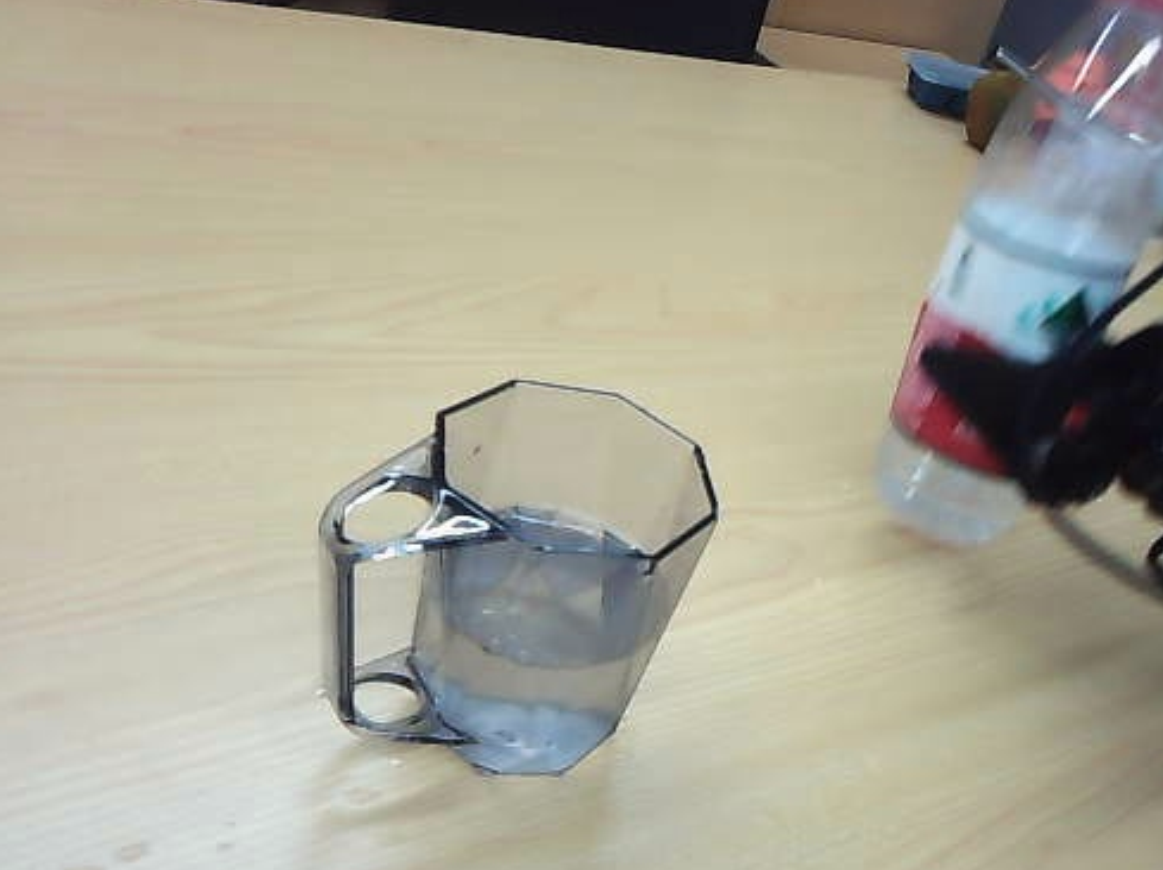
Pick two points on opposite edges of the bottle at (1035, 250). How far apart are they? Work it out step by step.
Physical size ≈ 6.7 cm
Edges: (961, 215), (1119, 291)
Apparent size = sqrt((1119 - 961)^2 + (291 - 215)^2) = 175 px
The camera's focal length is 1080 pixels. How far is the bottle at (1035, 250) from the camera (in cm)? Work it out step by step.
Depth = focal length * physical size / apparent size = 1080 * 6.7 / 175 = 41.3 cm
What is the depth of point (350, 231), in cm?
57.8
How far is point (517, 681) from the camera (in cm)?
30.9
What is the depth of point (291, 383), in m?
0.463
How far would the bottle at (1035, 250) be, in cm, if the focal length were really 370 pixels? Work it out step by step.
Depth = focal length * physical size / apparent size = 370 * 6.7 / 175 = 14.2 cm
